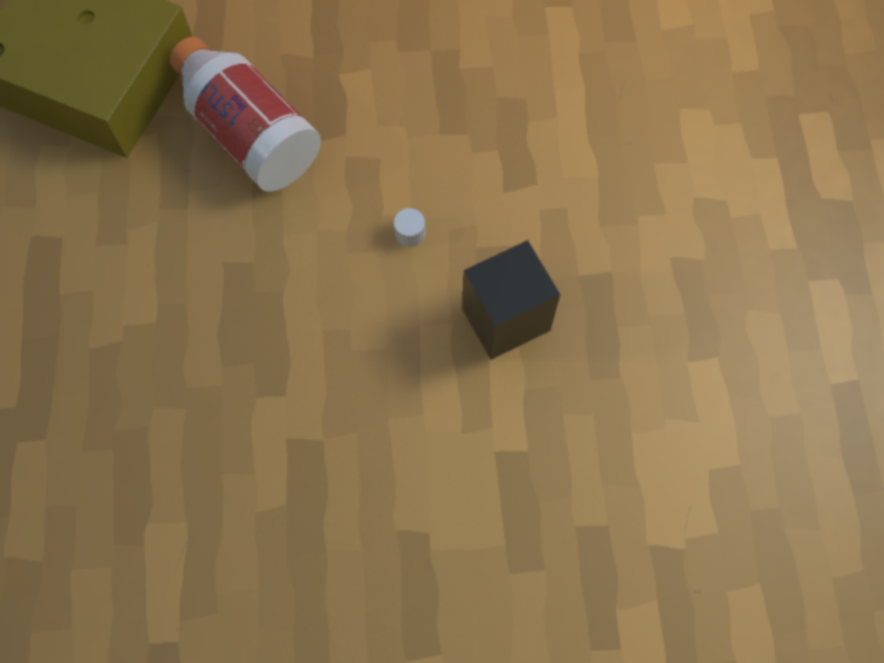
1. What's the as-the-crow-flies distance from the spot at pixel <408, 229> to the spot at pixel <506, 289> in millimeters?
108
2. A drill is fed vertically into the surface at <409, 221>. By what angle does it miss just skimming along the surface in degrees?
90
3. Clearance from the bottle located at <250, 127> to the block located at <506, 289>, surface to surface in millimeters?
163
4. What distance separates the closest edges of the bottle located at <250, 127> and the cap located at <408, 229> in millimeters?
82
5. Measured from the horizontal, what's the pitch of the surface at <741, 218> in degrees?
0
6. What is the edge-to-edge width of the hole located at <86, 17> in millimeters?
13
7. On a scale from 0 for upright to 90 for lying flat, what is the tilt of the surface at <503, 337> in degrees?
0
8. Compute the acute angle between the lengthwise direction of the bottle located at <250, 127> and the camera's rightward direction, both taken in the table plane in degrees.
48
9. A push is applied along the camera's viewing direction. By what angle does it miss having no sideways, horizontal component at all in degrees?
21
